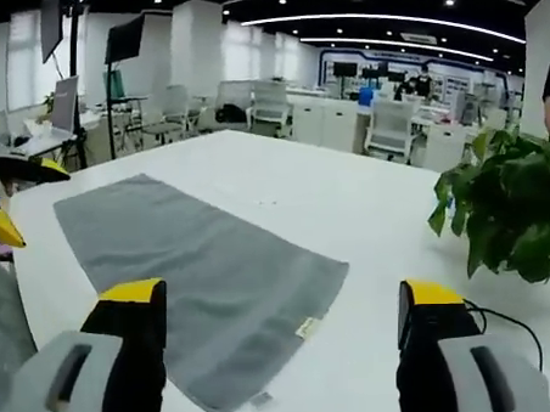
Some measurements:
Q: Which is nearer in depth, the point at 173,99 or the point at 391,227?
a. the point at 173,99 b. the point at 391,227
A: b. the point at 391,227
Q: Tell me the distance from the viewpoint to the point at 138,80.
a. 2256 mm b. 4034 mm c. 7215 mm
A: b. 4034 mm
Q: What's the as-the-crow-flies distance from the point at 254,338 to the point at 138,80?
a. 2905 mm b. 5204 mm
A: b. 5204 mm
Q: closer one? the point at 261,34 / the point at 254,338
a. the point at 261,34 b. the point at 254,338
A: b. the point at 254,338
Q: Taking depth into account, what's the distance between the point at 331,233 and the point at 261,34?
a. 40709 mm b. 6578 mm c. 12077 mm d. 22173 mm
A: b. 6578 mm
